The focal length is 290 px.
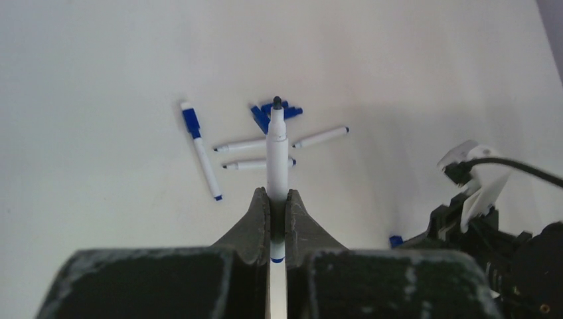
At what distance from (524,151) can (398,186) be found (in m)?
0.307

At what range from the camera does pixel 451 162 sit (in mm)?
261

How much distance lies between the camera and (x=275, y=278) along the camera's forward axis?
76 millimetres

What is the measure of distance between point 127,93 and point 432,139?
0.425 metres

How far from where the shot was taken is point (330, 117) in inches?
15.09

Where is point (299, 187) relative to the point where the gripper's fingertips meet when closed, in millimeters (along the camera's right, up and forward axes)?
(22, -15, 201)

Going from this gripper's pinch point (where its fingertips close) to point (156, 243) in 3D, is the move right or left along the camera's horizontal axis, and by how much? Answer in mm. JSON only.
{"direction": "left", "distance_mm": 125}

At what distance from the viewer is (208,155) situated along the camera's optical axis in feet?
1.047

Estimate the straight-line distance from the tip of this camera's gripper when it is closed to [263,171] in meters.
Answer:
0.190

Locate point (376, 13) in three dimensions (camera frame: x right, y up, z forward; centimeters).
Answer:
(14.9, 23.4, 45.0)

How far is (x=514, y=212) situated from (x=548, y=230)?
367 mm

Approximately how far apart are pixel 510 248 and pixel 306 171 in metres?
0.212

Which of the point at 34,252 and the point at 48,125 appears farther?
the point at 48,125

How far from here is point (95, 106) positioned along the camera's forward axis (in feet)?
0.944

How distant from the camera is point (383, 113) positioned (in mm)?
417

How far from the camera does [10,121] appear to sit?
0.262m

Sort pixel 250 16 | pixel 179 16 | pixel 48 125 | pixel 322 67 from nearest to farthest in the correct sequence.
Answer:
pixel 48 125
pixel 179 16
pixel 250 16
pixel 322 67

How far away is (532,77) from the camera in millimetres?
570

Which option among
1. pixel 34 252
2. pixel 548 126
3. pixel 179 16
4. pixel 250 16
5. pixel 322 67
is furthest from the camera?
pixel 548 126

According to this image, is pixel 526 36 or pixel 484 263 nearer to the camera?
pixel 484 263

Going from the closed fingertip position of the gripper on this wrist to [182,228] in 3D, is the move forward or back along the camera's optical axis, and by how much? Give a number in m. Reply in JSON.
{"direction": "forward", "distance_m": 0.147}

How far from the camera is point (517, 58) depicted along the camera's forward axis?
564mm

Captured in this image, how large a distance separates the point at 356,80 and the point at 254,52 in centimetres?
15.1

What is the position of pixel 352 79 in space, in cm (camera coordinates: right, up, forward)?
(9.9, 11.6, 40.8)

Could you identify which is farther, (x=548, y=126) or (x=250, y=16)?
(x=548, y=126)

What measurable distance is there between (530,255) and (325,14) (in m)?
0.370

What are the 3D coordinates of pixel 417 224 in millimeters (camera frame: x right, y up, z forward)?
(192, -90, 404)
